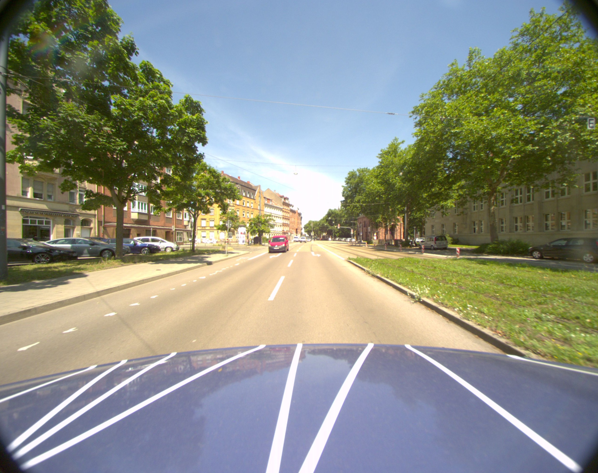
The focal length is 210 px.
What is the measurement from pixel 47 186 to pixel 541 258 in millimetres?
42170

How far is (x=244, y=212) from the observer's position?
67.8 m

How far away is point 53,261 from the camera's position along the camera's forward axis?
10.8 meters

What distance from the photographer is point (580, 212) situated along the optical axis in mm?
20287

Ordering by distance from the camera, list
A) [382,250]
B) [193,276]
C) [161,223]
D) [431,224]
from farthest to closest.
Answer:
[431,224], [161,223], [382,250], [193,276]

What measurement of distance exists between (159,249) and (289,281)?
15.3 metres

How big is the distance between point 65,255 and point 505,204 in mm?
43508

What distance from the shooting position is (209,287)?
23.9 ft

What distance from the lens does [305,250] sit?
22203 millimetres

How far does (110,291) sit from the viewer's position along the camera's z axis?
644cm

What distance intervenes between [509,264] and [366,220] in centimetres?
7192

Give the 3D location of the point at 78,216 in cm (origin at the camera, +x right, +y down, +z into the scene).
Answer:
(-2501, -256, 2368)

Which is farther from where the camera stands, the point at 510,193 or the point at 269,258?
the point at 510,193

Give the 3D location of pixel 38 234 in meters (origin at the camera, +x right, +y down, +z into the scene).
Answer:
(-29.10, -0.42, 23.32)

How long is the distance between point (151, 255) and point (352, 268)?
15.8 metres

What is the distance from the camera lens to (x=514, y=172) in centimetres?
1919

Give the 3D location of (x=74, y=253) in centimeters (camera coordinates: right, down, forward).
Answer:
(-1279, 85, 1191)

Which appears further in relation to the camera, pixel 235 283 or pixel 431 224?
pixel 431 224

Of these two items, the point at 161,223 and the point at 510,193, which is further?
the point at 161,223

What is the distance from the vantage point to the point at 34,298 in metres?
5.60

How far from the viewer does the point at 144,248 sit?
56.3ft

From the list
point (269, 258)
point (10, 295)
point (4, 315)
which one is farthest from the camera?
point (269, 258)

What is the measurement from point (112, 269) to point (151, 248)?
26.6 feet
